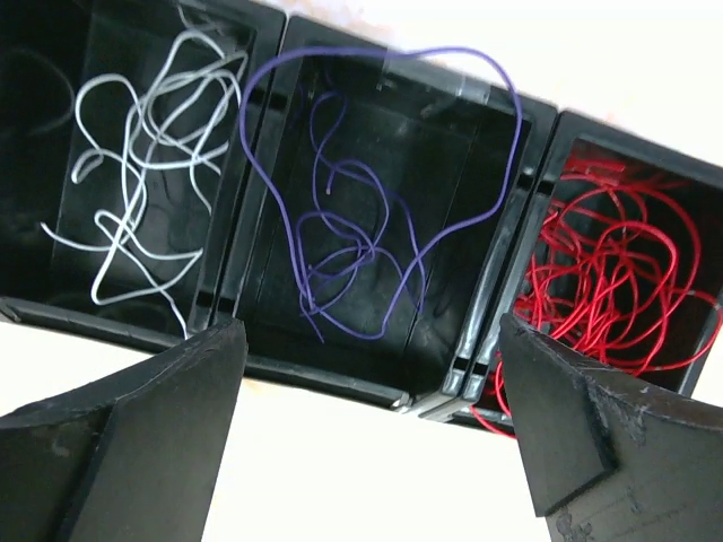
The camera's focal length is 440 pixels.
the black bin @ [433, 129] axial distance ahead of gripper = 150 mm
